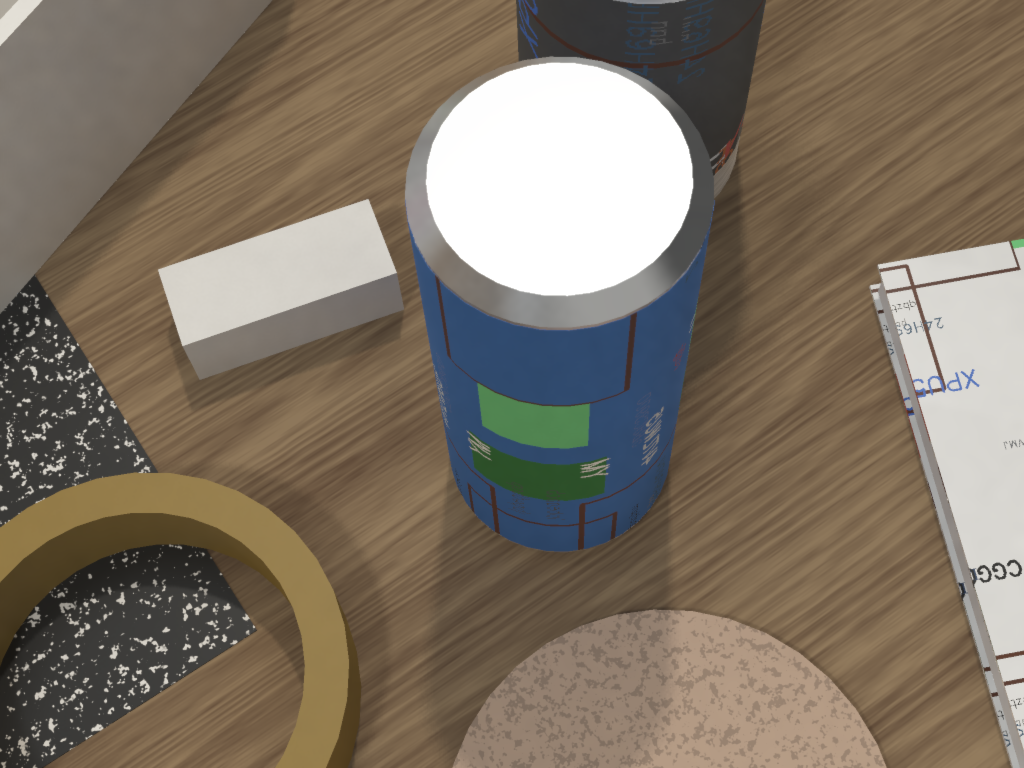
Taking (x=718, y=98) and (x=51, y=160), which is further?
(x=51, y=160)

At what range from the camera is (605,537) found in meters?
0.387

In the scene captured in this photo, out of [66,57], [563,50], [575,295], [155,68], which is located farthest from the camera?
[155,68]

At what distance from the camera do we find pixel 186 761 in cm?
37.9

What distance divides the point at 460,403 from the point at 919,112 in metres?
0.178

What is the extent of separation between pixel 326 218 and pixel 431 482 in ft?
0.228

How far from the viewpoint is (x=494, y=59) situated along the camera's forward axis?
1.476 feet

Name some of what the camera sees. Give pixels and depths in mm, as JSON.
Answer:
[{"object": "can", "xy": [559, 291], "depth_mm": 274}]

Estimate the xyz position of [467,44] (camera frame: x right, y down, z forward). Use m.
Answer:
(-0.012, -0.092, 0.452)

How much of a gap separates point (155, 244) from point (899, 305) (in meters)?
0.189

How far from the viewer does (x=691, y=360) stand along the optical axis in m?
0.414

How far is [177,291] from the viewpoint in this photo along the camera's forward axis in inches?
15.84

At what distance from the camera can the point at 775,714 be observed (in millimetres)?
376

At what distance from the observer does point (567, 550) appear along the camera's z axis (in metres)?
0.390

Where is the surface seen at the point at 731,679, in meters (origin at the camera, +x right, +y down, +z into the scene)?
(0.050, 0.067, 0.379)

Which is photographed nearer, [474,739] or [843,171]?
[474,739]

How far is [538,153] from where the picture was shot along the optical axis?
284 millimetres

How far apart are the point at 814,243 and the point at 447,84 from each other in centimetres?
10.7
